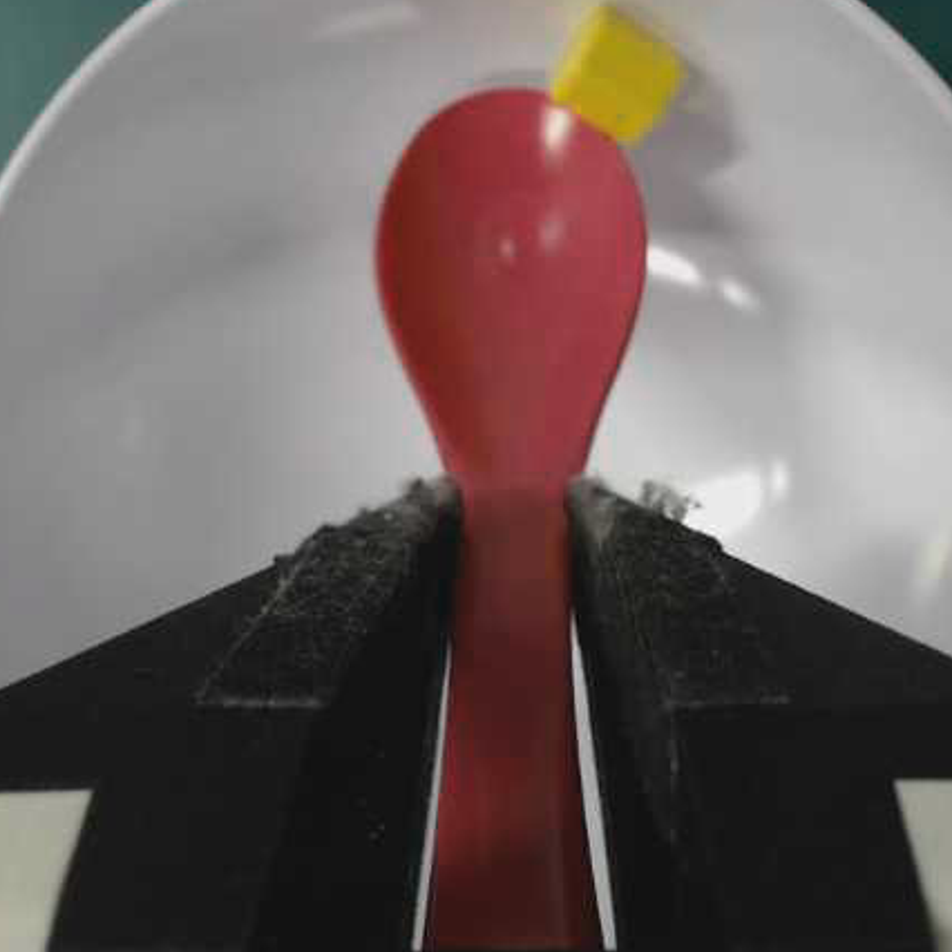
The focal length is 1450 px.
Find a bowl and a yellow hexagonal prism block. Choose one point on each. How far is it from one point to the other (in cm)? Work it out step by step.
Bowl: pixel (881, 414), depth: about 21.8 cm
Yellow hexagonal prism block: pixel (620, 72), depth: about 20.1 cm
Gap in the image plane: about 6.2 cm
Depth gap = 21.8 - 20.1 = 1.7 cm
Total distance = sqrt(gap in the image plane^2 + depth gap^2) = sqrt(6.2^2 + 1.7^2) = 6.4 cm
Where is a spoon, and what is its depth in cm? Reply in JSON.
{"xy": [506, 325], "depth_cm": 16.6}
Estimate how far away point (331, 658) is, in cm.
9.7
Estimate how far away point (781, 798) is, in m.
0.08
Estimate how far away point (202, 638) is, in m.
0.10
